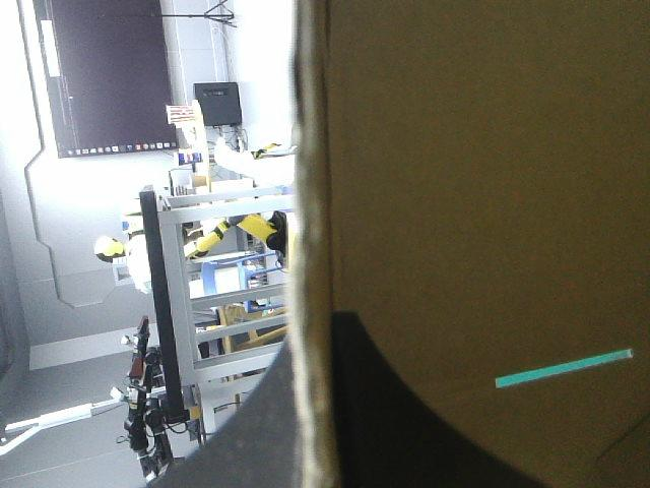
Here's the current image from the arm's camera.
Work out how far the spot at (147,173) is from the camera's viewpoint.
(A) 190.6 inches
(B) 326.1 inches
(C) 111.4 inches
A

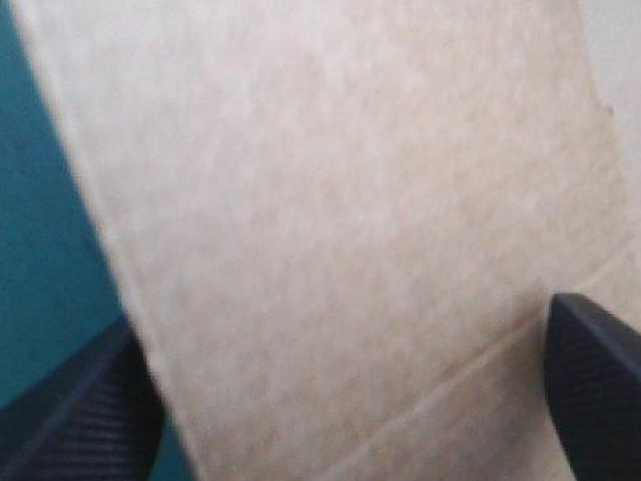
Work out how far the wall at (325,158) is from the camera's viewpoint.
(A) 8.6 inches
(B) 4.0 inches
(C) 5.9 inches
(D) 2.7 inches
B

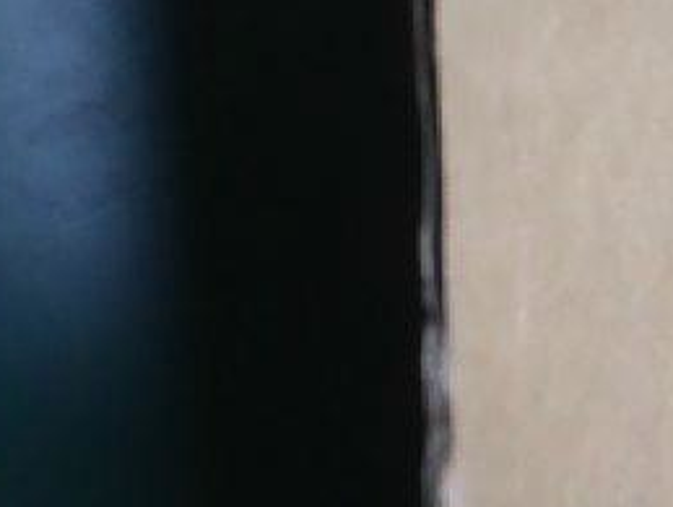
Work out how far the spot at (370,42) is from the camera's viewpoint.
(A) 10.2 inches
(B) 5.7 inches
B

